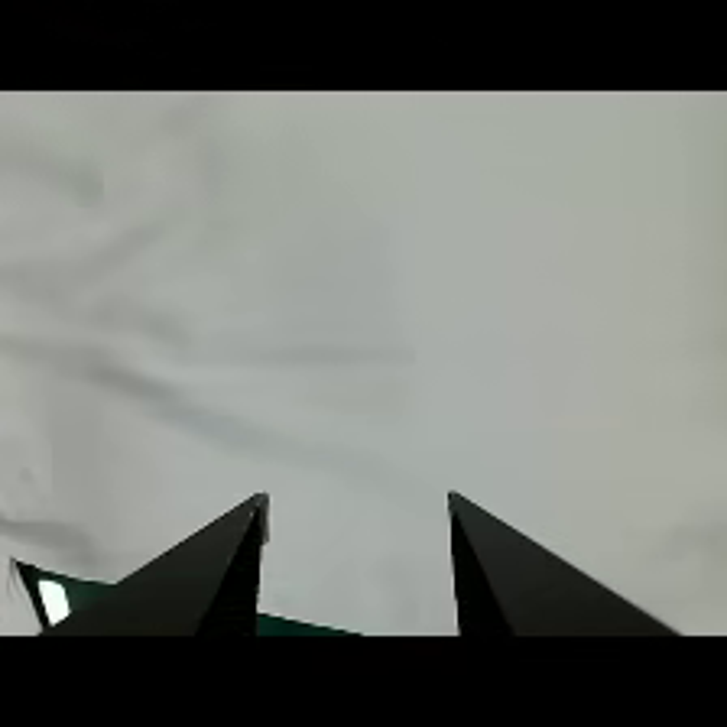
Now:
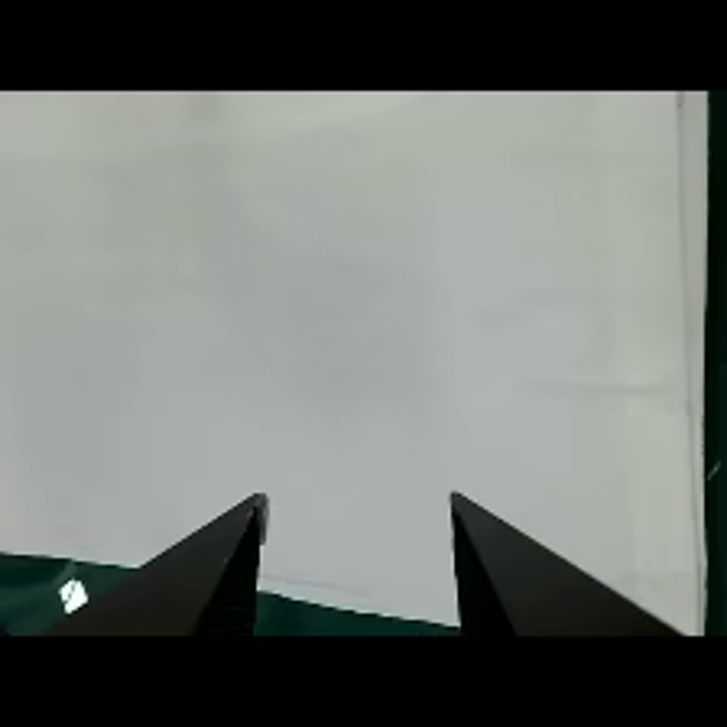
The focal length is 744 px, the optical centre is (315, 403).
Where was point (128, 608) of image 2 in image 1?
on the gripper
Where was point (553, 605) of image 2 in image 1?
on the gripper
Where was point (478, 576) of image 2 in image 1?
on the gripper
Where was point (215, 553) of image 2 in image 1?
on the gripper
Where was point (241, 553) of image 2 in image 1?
on the gripper
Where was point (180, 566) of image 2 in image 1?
on the gripper
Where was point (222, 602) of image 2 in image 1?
on the gripper
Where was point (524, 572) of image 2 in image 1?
on the gripper
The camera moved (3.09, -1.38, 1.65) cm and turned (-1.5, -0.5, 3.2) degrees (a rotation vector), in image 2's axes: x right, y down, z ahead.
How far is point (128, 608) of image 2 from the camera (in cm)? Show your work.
Same point in image 1: it moves with the camera, so can't triangulate
Depth by eye: about 10.9 cm
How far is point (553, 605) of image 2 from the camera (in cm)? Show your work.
Same point in image 1: it moves with the camera, so can't triangulate
Depth by eye: about 11.6 cm
